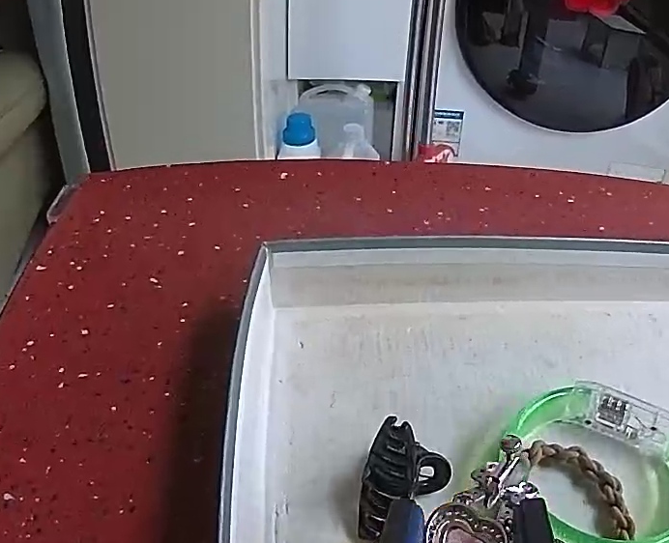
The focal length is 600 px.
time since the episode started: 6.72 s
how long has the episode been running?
6.72 s

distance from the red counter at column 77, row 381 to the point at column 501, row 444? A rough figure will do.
7 inches

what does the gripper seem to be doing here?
it looks like it's handling small accessories in a shallow white tray.

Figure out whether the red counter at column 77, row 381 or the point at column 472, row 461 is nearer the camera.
the point at column 472, row 461

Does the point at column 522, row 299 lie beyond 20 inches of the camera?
no

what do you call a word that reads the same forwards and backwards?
a palindrome

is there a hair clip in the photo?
yes, a black one

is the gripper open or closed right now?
the fingers look open, with a gap between them.

